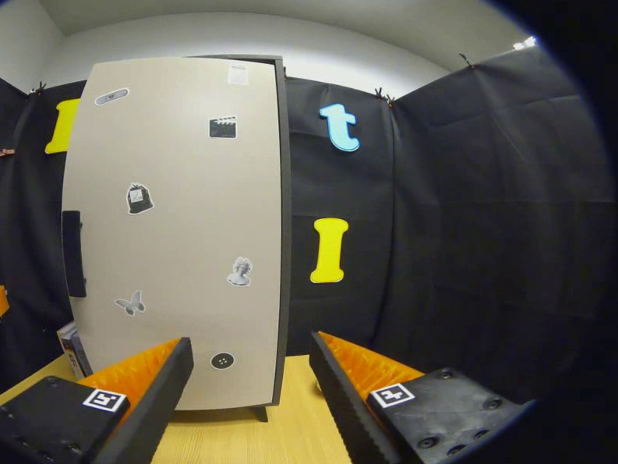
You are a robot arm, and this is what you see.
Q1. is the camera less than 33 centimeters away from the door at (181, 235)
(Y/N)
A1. Y

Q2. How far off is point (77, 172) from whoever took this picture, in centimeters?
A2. It's about 19.3 centimeters away.

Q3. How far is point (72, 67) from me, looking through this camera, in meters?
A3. It's roughly 0.462 meters from the lens.

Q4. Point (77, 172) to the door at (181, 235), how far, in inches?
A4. Just about 6.5 inches.

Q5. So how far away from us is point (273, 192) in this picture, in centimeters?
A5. 31.9 centimeters, roughly.

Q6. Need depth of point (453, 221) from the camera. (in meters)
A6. Roughly 0.745 meters.

